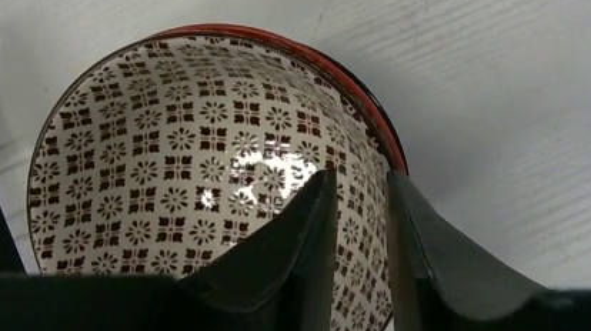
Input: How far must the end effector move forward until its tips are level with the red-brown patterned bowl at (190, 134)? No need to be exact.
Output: Still 4 centimetres.
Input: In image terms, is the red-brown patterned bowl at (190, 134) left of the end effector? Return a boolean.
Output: true
